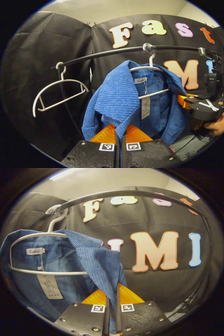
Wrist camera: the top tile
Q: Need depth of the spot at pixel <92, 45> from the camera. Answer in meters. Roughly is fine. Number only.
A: 0.91
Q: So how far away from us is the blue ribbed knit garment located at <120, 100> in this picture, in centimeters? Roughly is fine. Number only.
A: 11
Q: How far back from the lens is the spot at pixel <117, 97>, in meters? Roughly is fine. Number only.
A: 0.12
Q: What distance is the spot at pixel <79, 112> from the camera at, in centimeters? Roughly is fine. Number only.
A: 77
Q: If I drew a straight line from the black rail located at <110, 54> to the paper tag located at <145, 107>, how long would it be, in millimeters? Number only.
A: 241
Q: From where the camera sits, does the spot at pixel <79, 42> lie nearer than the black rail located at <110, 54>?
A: no
